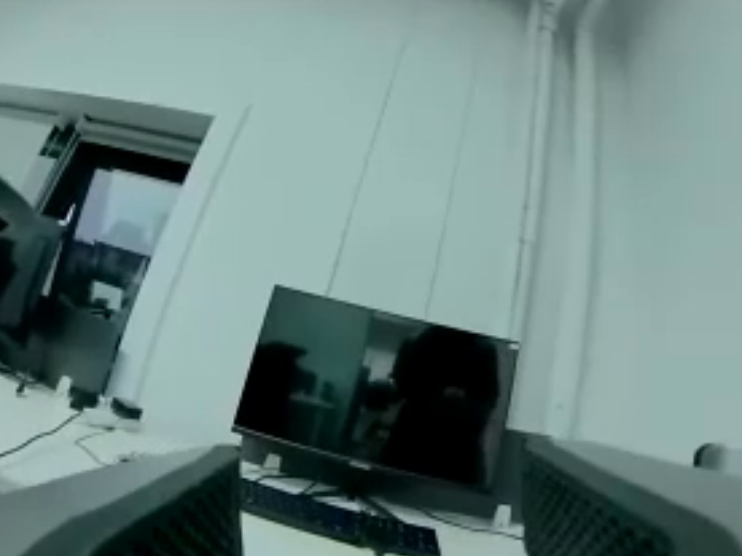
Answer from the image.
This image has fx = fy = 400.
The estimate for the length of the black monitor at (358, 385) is 60.6 centimetres.
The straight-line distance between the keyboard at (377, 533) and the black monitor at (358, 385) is 32.6 centimetres.
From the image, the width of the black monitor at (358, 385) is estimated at 36.1 centimetres.
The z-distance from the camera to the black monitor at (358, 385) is 90.6 centimetres.
